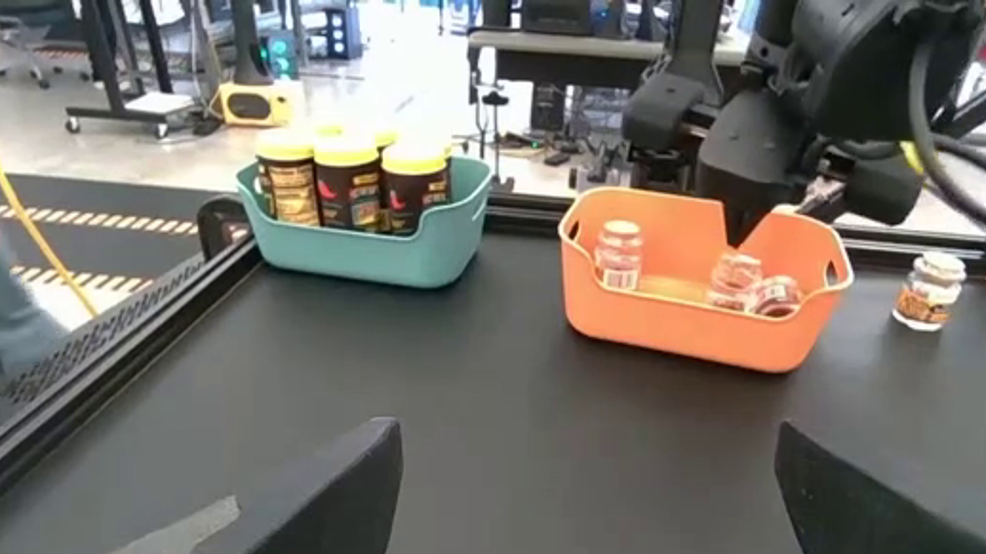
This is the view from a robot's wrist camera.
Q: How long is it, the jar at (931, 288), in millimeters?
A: Around 67 millimeters long.
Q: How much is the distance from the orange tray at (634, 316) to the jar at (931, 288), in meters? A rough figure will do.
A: Around 0.26 meters, point to point.
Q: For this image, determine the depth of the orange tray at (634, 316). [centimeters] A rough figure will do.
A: Depth: 45 centimeters.
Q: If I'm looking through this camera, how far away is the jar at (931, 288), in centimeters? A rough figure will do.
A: Roughly 51 centimeters.
